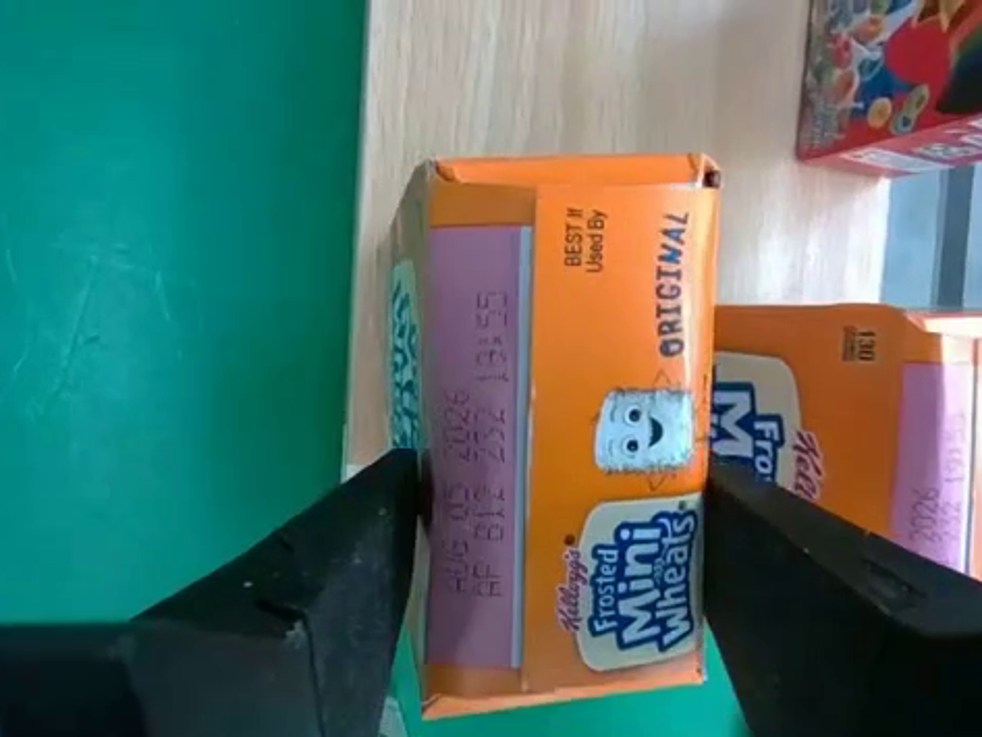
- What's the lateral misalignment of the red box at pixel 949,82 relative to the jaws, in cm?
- 11.1 cm to the right, roughly.
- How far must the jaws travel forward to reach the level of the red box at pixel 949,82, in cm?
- 10.3 cm forward.
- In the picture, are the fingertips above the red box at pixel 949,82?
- No.
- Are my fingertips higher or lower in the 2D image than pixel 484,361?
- The fingertips are lower in the 2D image.
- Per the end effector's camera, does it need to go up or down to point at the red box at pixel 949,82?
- Go up.
